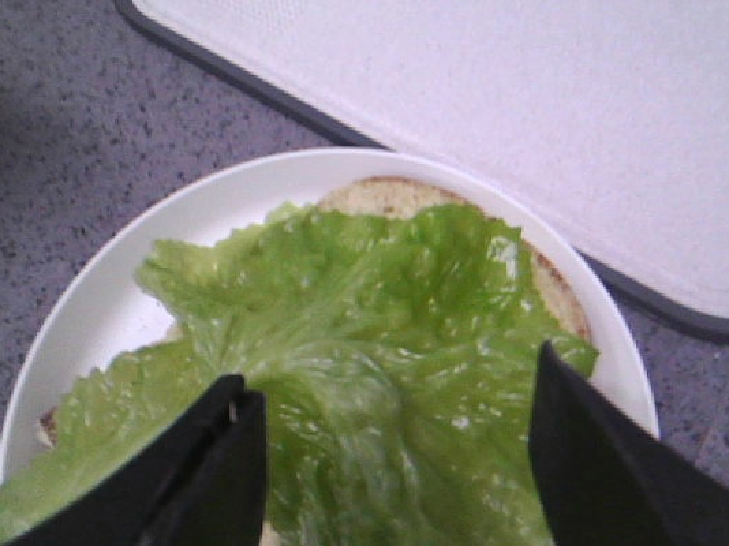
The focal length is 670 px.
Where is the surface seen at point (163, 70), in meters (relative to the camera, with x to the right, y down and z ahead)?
(-0.086, -0.087, 0.288)

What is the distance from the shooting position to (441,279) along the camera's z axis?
19.6 cm

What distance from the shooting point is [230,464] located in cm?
9.8

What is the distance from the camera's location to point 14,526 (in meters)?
0.162

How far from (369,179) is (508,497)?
11.5 cm

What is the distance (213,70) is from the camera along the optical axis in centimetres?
28.1

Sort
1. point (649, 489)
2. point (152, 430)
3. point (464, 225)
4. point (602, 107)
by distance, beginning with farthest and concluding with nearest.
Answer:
point (602, 107) > point (464, 225) > point (152, 430) > point (649, 489)

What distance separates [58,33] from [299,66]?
113 millimetres

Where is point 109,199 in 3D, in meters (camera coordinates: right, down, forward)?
(-0.097, -0.028, 0.258)

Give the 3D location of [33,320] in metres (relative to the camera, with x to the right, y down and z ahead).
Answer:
(-0.113, 0.016, 0.237)

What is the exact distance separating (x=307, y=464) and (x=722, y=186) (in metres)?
0.182

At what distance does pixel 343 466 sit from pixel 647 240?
139 mm

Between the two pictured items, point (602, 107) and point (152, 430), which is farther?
point (602, 107)

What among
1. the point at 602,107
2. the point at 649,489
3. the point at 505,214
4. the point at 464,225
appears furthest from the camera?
the point at 602,107

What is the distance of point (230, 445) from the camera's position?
98 millimetres

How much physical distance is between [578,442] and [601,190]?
0.568 ft

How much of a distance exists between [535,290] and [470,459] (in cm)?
5.8

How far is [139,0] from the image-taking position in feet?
0.979

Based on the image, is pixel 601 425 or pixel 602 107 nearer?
pixel 601 425

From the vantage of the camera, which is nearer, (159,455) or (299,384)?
(159,455)

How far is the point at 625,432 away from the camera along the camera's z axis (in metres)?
0.089

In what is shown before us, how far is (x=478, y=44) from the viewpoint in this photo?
0.926ft

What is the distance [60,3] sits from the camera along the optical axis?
1.011 feet
